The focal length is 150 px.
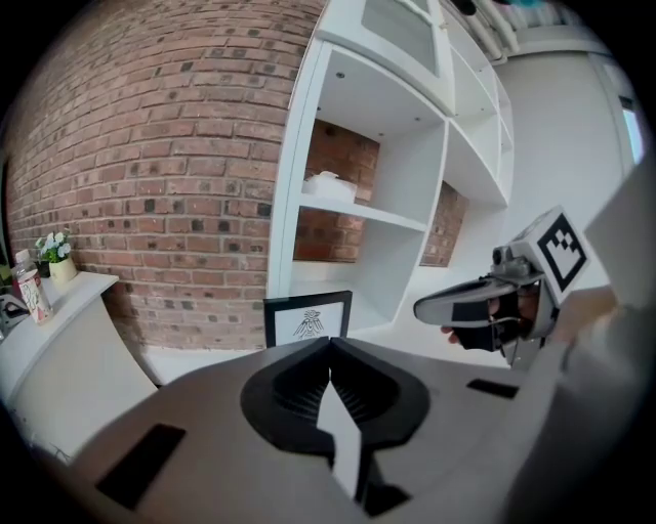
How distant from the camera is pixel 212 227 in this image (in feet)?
1.34

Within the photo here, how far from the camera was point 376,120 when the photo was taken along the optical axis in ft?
0.94

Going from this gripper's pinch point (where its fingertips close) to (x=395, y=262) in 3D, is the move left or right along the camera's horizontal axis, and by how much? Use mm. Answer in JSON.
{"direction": "right", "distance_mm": 156}

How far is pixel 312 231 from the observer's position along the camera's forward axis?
53.2 cm

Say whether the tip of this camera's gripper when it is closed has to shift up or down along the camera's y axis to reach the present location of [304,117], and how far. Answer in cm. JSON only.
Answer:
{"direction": "up", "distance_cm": 22.7}

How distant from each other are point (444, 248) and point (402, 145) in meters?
0.83

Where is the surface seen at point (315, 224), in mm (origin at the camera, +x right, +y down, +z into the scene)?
(-45, -123, 526)

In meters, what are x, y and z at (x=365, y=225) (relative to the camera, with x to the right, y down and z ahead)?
(0.119, -0.110, 0.479)

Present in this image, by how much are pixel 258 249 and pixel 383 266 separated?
391 mm

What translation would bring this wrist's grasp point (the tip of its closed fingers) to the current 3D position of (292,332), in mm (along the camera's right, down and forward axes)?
(-65, 64, 124)

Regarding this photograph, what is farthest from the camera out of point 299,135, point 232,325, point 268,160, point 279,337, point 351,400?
point 232,325

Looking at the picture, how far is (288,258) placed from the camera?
20.8 cm

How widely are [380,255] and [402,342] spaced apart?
228mm

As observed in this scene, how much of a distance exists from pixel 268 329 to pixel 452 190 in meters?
1.12

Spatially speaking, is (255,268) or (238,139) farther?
(255,268)

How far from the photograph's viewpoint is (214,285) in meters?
0.47

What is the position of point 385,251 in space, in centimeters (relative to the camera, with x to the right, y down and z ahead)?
(15.2, -2.3, 39.3)

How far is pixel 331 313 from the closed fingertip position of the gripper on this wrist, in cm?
16.0

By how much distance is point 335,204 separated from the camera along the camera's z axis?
203mm

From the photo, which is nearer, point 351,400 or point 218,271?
point 351,400

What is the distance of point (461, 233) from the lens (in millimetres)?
744

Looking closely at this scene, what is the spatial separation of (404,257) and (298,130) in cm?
31.6

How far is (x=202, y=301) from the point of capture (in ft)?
1.53

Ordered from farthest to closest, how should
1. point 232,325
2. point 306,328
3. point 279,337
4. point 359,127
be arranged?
1. point 232,325
2. point 359,127
3. point 306,328
4. point 279,337

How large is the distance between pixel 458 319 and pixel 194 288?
68.2 centimetres

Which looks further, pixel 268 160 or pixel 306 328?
pixel 268 160

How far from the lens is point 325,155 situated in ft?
1.47
